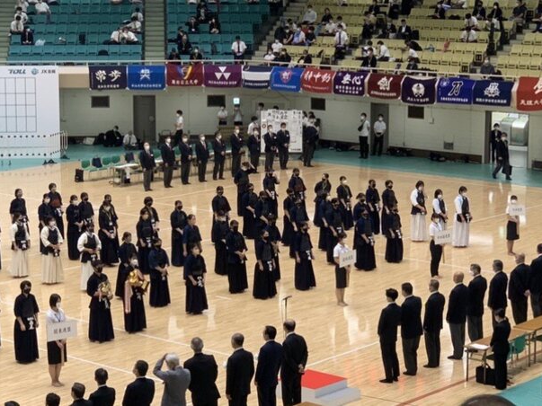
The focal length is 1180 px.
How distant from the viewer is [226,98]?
46.5m

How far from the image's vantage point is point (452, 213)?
32.5 m

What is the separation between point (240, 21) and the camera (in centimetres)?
4696

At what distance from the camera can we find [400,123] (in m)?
43.5

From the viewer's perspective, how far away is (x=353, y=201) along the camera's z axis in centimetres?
3384

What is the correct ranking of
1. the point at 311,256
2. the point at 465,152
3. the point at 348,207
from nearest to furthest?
1. the point at 311,256
2. the point at 348,207
3. the point at 465,152

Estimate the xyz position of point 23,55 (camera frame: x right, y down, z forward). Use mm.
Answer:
(-9226, -5519, 43831)

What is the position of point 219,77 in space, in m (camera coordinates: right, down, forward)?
(-1.88, -4.59, 43.07)

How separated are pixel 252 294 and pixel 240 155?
15.2 m

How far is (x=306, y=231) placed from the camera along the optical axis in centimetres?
2401

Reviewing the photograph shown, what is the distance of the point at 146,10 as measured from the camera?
47849mm

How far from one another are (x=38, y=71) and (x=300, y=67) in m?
9.46

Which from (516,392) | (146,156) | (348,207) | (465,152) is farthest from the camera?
(465,152)

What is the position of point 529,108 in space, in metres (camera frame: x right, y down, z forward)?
(8.10, -2.97, 36.91)

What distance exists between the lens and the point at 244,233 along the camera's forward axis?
3006 cm

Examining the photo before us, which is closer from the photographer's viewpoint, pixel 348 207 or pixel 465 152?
pixel 348 207

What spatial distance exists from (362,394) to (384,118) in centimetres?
2695

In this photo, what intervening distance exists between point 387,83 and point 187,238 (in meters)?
17.6

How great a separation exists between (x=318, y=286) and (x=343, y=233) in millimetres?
1432

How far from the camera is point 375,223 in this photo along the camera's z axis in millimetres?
29705

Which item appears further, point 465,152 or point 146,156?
point 465,152

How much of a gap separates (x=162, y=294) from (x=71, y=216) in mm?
4890

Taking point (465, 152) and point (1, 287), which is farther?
point (465, 152)
